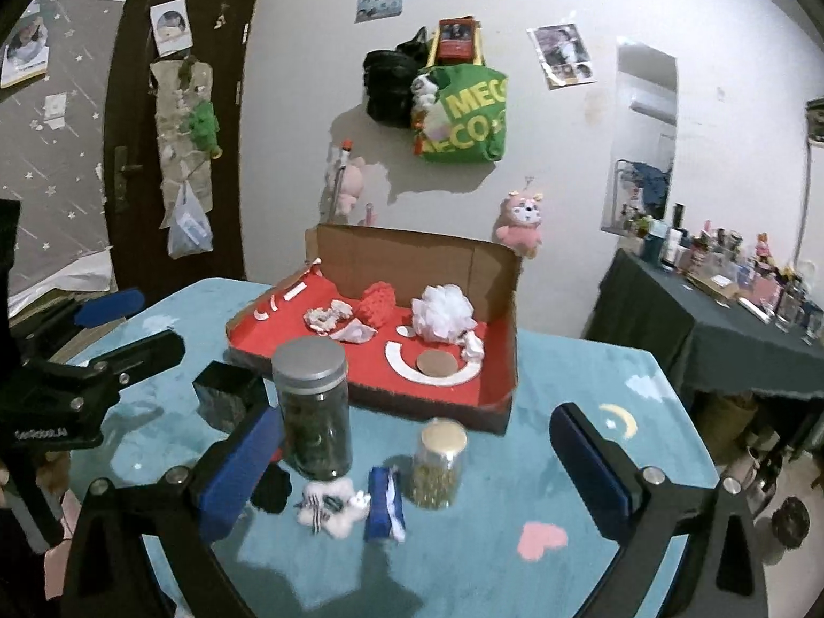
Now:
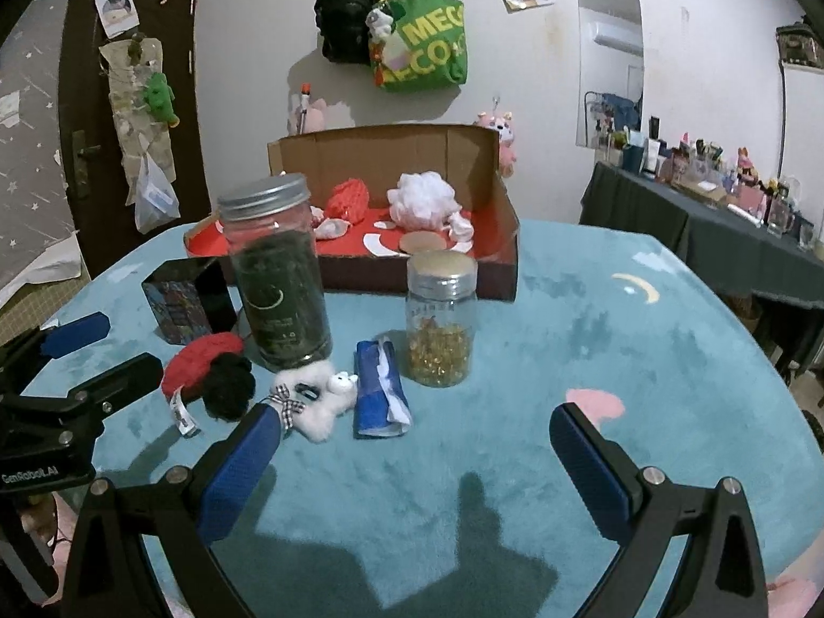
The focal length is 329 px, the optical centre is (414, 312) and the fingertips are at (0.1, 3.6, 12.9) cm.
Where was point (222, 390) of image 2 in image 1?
[265, 495]
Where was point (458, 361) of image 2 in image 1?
[447, 494]
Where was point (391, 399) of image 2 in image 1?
[393, 522]
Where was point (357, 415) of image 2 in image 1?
[367, 525]
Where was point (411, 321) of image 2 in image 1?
[417, 457]
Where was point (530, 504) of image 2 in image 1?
[477, 602]
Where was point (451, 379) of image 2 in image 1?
[440, 506]
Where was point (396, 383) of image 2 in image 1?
[399, 508]
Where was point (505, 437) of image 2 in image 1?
[471, 554]
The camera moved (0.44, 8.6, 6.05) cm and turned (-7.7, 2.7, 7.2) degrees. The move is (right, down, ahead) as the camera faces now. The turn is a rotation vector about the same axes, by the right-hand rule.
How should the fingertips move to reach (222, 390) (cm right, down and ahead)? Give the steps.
In image 1: (265, 495)
Lens distortion: too large to triangulate
Depth by eye ≈ 17.1 cm
Right of the camera ≈ -11.7 cm
Down from the camera ≈ 4.8 cm
From the fingertips = (right, down, depth) - fingertips = (-11.7, 4.8, 17.1) - (0.1, 3.6, 12.9) = (-11.8, 1.2, 4.2) cm
If I closed now, would that point be between the fingertips? no
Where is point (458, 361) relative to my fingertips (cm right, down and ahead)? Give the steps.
In image 1: (447, 494)
Lens distortion: too large to triangulate
Depth by eye ≈ 20.0 cm
Right of the camera = (x - centre x) × depth / focal length = (458 - 414) × 20.0 / 329 = 2.7 cm
Down from the camera = (y - centre y) × depth / focal length = (361 - 312) × 20.0 / 329 = 3.0 cm
From the fingertips = (right, down, depth) - fingertips = (2.7, 3.0, 20.0) - (0.1, 3.6, 12.9) = (2.6, -0.6, 7.1) cm
If I closed now, would that point be between the fingertips? no
